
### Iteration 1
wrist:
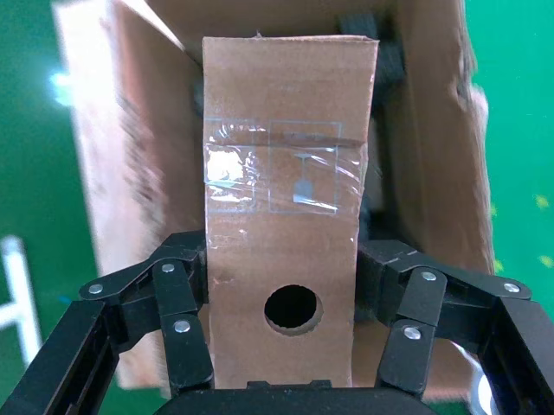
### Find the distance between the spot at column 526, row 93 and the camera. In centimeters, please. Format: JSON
{"answer_cm": 45.0}

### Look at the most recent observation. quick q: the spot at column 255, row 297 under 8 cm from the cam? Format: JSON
{"answer": false}


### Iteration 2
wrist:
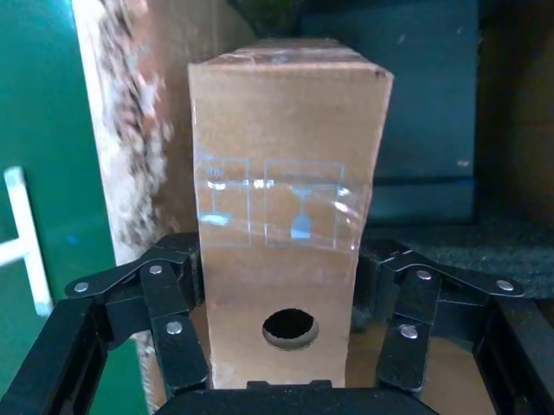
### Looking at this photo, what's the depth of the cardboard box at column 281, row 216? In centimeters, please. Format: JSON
{"answer_cm": 12.4}

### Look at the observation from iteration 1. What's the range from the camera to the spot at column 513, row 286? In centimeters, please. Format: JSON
{"answer_cm": 11.5}


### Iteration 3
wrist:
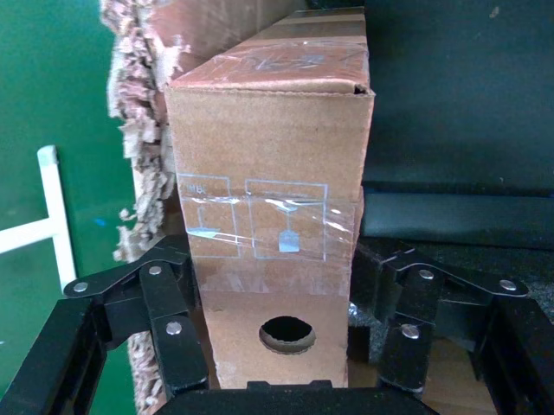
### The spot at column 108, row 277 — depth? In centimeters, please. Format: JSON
{"answer_cm": 11.5}

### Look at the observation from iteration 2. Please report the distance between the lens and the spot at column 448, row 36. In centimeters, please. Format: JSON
{"answer_cm": 36.3}

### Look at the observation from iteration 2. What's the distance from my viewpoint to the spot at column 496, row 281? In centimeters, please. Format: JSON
{"answer_cm": 11.9}

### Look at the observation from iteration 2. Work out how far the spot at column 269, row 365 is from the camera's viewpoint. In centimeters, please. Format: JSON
{"answer_cm": 14.8}

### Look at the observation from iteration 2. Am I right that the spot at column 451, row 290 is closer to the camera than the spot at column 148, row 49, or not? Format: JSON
{"answer": true}

